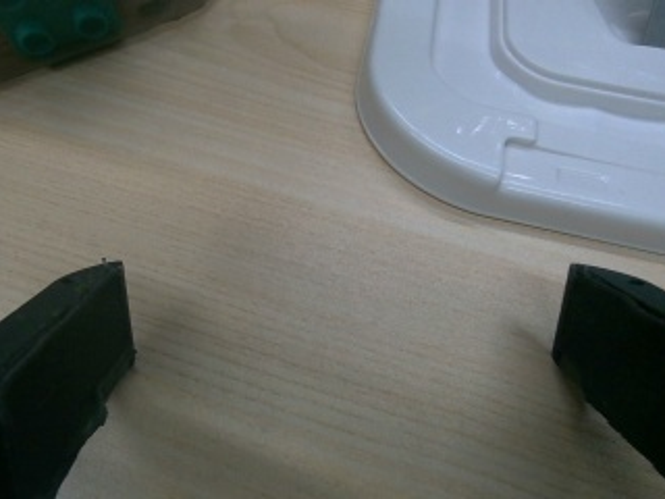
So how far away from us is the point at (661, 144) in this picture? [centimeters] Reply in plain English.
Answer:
The point at (661, 144) sits 12.1 cm from the camera.
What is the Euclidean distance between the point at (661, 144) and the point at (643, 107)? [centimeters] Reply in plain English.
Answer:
The distance of the point at (661, 144) from the point at (643, 107) is about 1.1 cm.
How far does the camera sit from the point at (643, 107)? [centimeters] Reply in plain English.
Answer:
The point at (643, 107) appears at a camera distance of 12.4 cm.
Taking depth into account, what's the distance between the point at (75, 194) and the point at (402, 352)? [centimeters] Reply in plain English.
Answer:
The vector from the point at (75, 194) to the point at (402, 352) has a length of 9.0 cm.
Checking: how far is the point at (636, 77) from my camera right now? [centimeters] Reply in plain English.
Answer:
The estimated depth of the point at (636, 77) from the camera is 12.6 cm.
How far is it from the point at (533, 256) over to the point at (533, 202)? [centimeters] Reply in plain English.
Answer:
Taking depth into account, the point at (533, 256) and the point at (533, 202) are 1.3 cm apart.
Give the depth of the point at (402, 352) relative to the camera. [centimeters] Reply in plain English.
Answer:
Looking through the camera, the point at (402, 352) is about 9.8 cm away.
